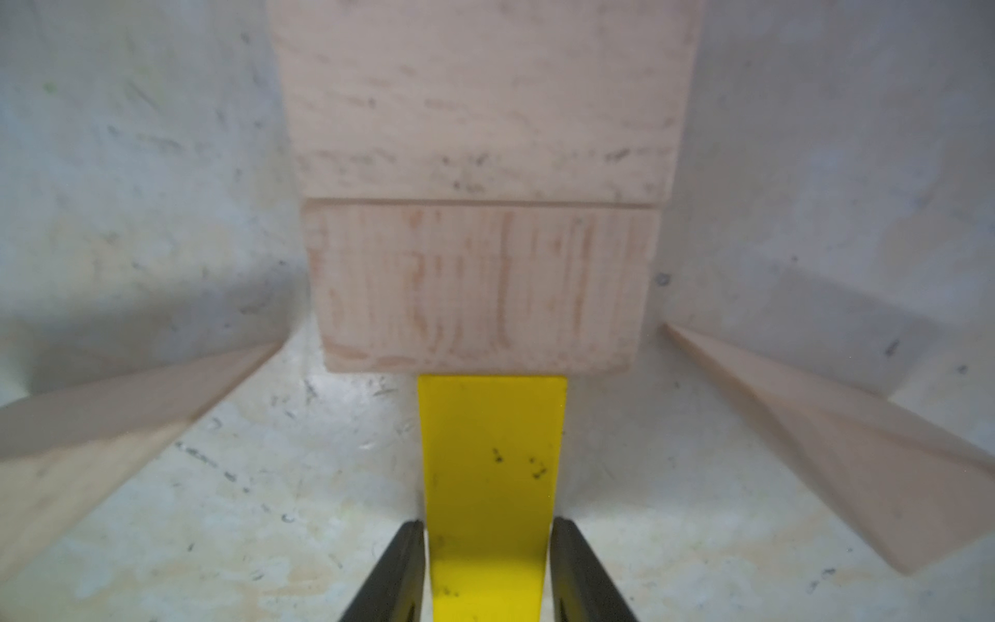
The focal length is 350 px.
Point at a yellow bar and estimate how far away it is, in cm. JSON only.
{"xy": [492, 420], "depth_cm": 7.1}
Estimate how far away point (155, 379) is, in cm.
7.3
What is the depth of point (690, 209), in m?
0.069
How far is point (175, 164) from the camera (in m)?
0.065
